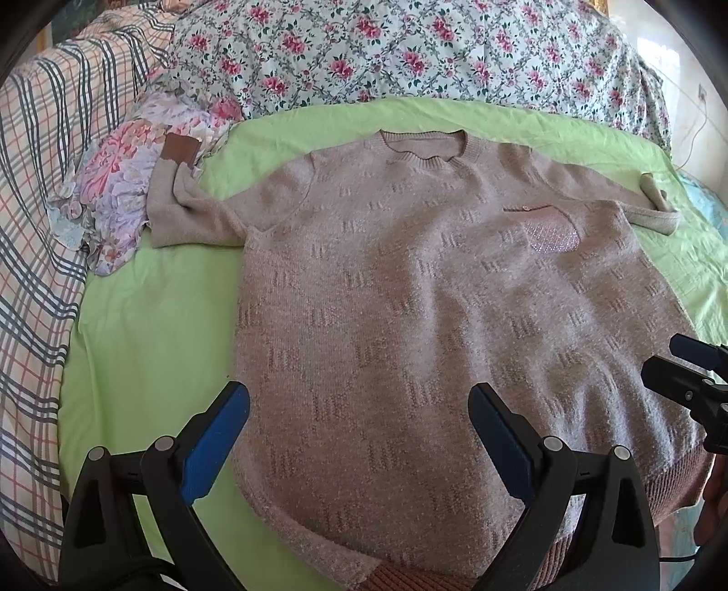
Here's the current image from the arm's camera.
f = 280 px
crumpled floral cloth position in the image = <132, 182>
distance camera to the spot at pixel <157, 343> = 0.22 m
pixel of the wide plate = Not in the image
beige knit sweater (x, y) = <410, 296>
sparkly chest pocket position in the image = <551, 232>
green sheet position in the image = <150, 328>
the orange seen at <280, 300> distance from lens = No orange in this image
